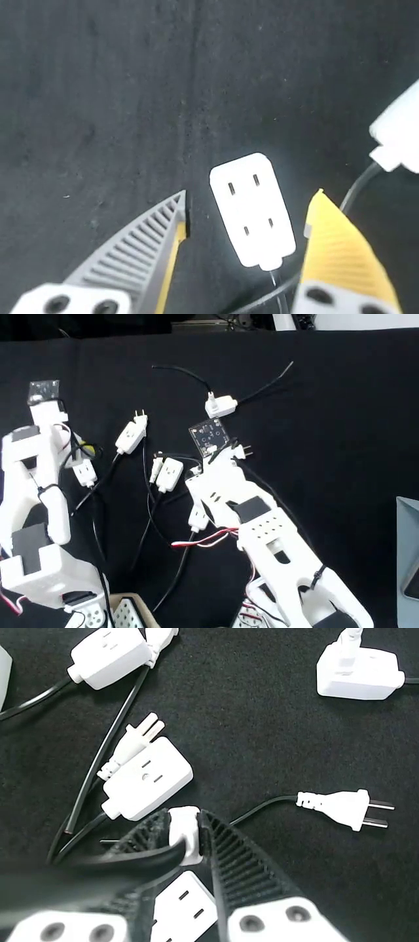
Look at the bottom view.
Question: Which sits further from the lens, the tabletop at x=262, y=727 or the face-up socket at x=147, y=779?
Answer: the tabletop

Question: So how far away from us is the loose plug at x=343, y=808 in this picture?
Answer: 17.4 centimeters

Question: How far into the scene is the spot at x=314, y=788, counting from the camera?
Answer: 19.0 centimeters

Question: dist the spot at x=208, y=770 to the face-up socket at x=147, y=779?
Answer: 4.2 centimeters

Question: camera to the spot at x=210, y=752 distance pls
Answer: 19.8 centimeters

